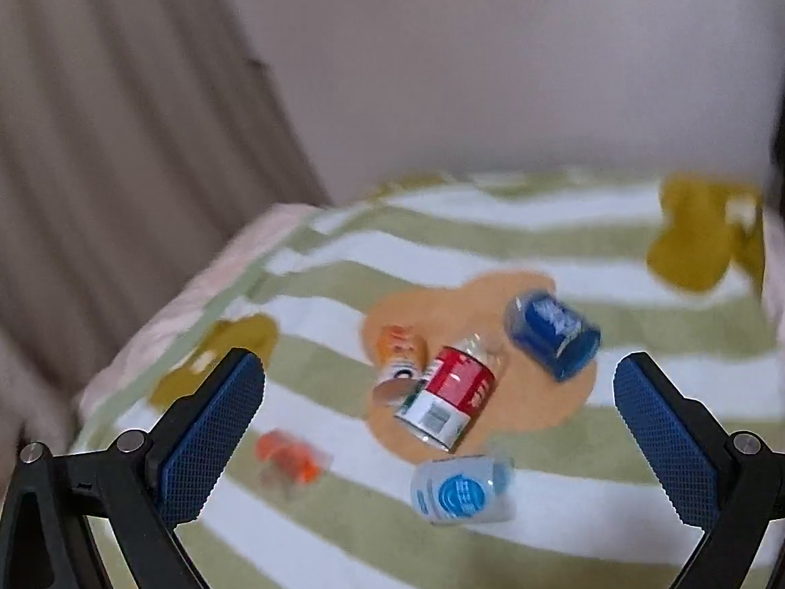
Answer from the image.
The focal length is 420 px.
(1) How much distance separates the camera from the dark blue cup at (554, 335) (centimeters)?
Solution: 36.1 centimeters, roughly.
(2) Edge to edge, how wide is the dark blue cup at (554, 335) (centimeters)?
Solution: The dark blue cup at (554, 335): about 6.1 centimeters.
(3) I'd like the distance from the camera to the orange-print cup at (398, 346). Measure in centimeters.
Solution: It's about 43.4 centimeters away.
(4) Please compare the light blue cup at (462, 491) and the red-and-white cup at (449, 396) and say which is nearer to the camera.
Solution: The light blue cup is nearer.
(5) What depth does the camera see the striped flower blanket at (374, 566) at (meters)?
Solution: It's roughly 0.276 meters from the lens.
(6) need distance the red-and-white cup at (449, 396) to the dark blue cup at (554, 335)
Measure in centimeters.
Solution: I get 11.0 centimeters.
